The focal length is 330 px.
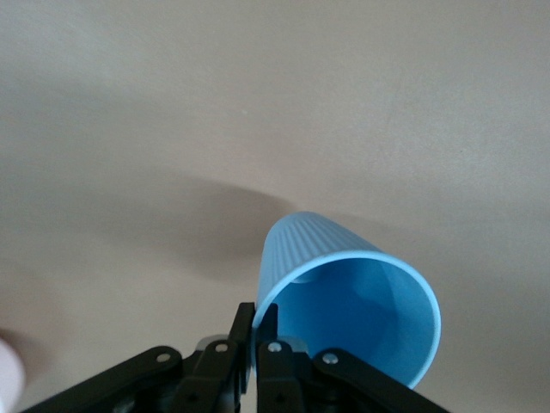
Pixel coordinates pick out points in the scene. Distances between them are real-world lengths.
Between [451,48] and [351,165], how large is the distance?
0.385ft

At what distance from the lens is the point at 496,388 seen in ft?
1.11

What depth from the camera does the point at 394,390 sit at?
0.310ft

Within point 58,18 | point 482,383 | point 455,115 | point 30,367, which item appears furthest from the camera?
point 482,383

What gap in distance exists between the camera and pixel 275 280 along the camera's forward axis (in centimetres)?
13.0

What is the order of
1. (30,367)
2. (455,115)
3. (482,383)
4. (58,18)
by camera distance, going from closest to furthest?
1. (58,18)
2. (455,115)
3. (30,367)
4. (482,383)

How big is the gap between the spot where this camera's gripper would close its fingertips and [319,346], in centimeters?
4.2

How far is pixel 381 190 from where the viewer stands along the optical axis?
0.28 metres

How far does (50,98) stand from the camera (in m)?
0.25

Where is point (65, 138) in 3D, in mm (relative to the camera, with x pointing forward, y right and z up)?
(258, -166, 56)

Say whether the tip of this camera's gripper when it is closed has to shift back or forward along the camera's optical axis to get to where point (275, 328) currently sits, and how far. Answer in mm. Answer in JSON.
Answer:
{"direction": "back", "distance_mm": 28}

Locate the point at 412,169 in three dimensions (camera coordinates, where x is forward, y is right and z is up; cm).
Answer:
(28.0, 11.4, 3.4)

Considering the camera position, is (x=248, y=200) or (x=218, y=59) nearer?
(x=218, y=59)

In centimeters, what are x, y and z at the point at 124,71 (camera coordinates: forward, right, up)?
(24.8, -11.5, 10.4)

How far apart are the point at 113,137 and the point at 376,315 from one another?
0.23 m

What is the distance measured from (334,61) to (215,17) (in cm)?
9.4

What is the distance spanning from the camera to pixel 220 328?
12.17 inches

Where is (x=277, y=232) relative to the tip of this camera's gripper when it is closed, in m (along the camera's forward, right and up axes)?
(0.062, 0.010, 0.047)

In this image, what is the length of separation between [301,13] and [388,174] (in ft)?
0.47

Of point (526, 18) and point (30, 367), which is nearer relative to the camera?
point (526, 18)

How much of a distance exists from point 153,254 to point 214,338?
0.597 feet

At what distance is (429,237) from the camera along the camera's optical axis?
0.30 m

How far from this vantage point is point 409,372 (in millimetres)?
142

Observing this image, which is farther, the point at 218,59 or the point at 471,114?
the point at 471,114

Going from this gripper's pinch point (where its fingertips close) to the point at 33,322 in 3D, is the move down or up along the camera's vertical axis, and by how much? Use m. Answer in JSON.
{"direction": "down", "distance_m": 0.038}

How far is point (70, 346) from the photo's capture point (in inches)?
12.01

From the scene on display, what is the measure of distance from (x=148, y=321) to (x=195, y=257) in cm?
7.8
